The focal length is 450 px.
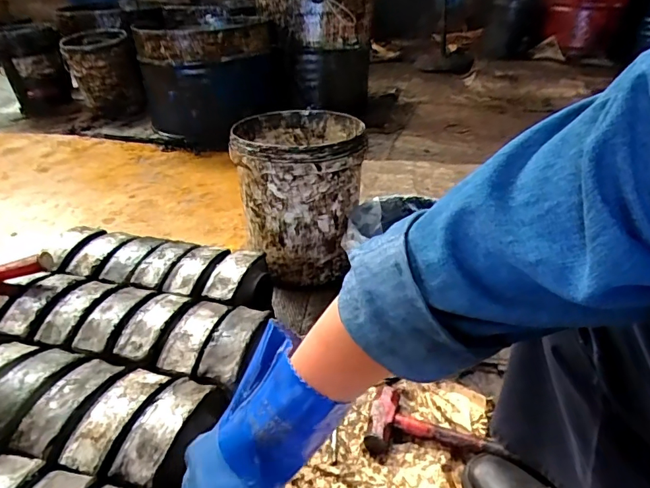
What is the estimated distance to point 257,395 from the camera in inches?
15.62

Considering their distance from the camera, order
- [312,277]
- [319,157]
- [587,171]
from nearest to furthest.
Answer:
1. [587,171]
2. [319,157]
3. [312,277]

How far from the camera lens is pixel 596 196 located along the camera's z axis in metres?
0.214

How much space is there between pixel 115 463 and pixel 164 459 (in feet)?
0.195

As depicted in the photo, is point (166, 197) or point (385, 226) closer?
point (385, 226)

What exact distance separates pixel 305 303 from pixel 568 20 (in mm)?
1893

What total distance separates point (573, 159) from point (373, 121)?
5.301 ft

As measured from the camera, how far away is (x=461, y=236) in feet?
0.907

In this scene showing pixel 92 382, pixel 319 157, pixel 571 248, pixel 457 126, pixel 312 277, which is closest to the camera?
pixel 571 248

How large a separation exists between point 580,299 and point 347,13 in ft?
4.826

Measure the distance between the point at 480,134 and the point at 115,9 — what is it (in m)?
1.643

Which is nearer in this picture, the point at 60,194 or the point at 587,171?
the point at 587,171

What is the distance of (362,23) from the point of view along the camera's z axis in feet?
5.035

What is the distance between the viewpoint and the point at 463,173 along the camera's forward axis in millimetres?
1485

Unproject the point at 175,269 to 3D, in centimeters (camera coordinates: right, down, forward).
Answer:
(-28.0, 4.7, 85.0)

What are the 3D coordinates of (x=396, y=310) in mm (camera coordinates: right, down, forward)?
(47, 44, 299)

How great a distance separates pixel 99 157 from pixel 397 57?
1429 millimetres

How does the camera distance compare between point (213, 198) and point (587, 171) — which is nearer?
point (587, 171)

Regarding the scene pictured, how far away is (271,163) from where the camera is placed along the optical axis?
0.887 m

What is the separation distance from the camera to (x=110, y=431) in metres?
0.568

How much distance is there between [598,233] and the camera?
0.216 meters

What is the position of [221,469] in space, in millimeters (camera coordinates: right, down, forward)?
(-90, 196, 395)

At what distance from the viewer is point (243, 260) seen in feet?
2.810
